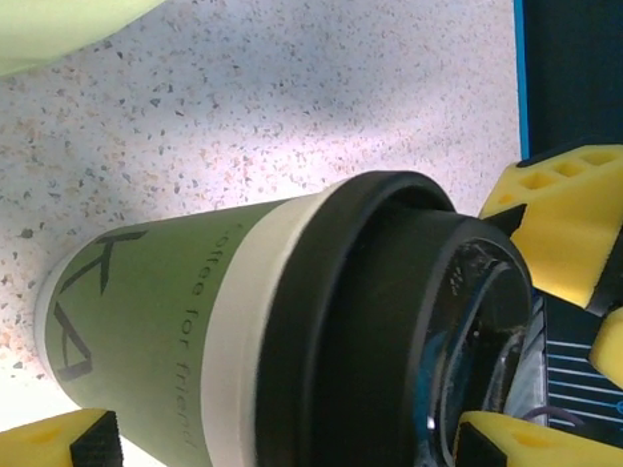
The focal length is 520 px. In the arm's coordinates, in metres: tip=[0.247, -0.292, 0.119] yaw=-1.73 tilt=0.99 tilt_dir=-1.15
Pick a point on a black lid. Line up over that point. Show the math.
Black lid: at (400, 284)
Going straight down, the gripper lands at: (283, 437)
Gap right in the image ~ 0.007 m
Gap up in the image ~ 0.027 m
Image right, in the arm's axes = (cos(yaw), sin(yaw)) = (cos(-1.73), sin(-1.73)) = (-0.159, -0.987)
Image up, in the arm's axes = (-sin(yaw), cos(yaw)) = (0.987, -0.159)
Move = gap right * image right + gap up * image up = 0.007 * (-0.159, -0.987) + 0.027 * (0.987, -0.159) = (0.026, -0.011) m
New position = tip + move = (0.247, -0.292) + (0.026, -0.011) = (0.273, -0.303) m
Length of the move = sqrt(0.026**2 + (-0.011)**2) = 0.028 m
Lined up already (within 0.02 m)? 0.028 >= 0.02, so no
